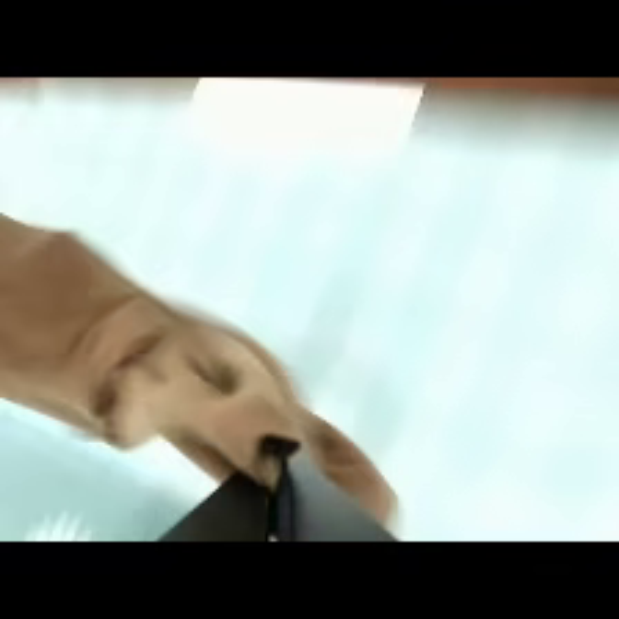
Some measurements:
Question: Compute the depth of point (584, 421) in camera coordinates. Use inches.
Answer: 18 in

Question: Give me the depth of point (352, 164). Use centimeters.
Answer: 61 cm

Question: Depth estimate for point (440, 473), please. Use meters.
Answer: 0.50 m

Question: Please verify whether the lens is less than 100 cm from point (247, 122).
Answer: yes

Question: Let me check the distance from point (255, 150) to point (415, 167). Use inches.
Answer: 7 in

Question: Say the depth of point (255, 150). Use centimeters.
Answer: 67 cm

